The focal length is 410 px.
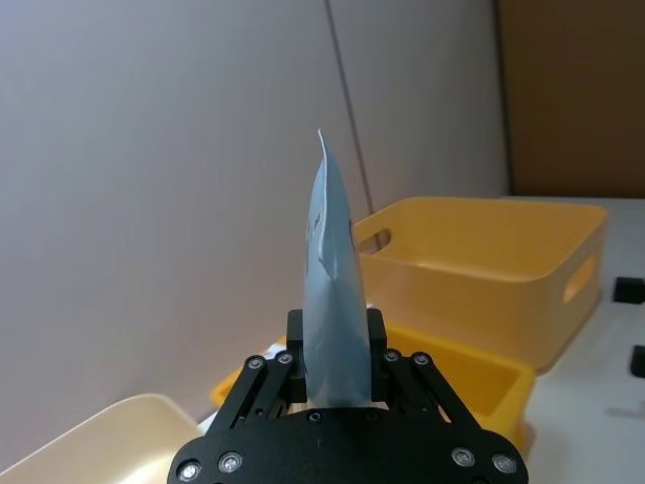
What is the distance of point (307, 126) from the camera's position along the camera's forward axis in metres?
0.533

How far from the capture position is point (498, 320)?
15.89 inches

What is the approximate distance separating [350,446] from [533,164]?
0.884 m

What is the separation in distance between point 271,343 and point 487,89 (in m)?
0.660

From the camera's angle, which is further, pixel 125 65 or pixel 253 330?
pixel 253 330

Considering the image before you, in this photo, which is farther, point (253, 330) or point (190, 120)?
point (253, 330)

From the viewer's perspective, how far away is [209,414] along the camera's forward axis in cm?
47.9

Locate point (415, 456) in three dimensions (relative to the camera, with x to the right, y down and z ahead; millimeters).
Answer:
(27, 63, 120)

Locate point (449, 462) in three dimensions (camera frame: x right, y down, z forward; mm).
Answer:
(36, 63, 117)

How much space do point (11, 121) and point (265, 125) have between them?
0.812 feet

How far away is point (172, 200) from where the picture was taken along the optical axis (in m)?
0.422

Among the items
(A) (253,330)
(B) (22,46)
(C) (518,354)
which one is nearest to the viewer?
(B) (22,46)

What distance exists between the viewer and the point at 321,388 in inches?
5.75

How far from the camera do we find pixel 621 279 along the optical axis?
29.7 centimetres

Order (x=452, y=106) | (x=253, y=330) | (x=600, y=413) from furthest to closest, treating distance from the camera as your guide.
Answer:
(x=452, y=106) > (x=253, y=330) > (x=600, y=413)

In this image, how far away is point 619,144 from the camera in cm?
72.9

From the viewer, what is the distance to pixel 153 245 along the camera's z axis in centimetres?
41.3

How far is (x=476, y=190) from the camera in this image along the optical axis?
84.8 cm

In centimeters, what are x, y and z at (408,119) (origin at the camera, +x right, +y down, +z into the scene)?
(14.0, -19.9, 67.2)

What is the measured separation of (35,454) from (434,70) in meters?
0.739

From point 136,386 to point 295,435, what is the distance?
1.163 ft

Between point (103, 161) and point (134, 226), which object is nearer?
point (103, 161)

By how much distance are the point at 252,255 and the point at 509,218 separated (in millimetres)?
352
